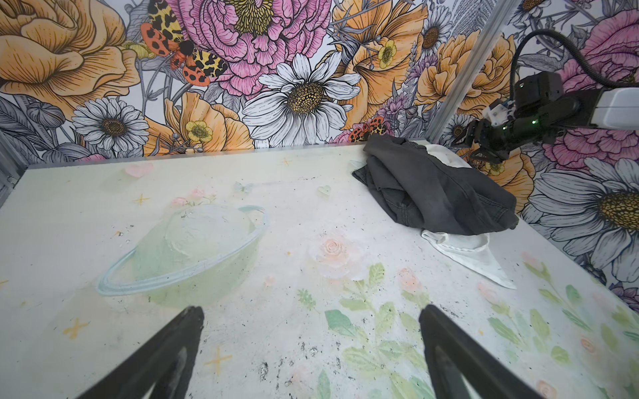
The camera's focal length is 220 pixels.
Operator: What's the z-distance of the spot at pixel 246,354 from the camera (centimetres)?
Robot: It's 30.1 cm away.
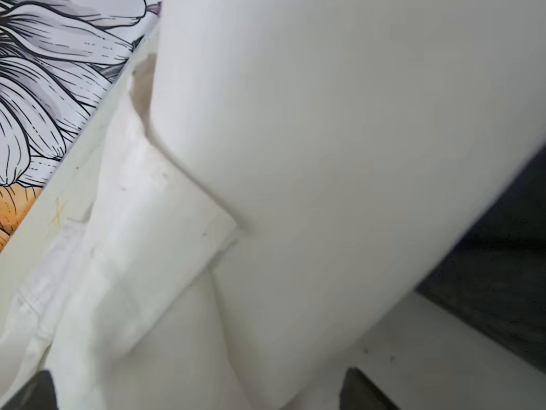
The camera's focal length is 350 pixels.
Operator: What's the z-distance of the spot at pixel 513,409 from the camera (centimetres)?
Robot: It's 10.6 cm away.
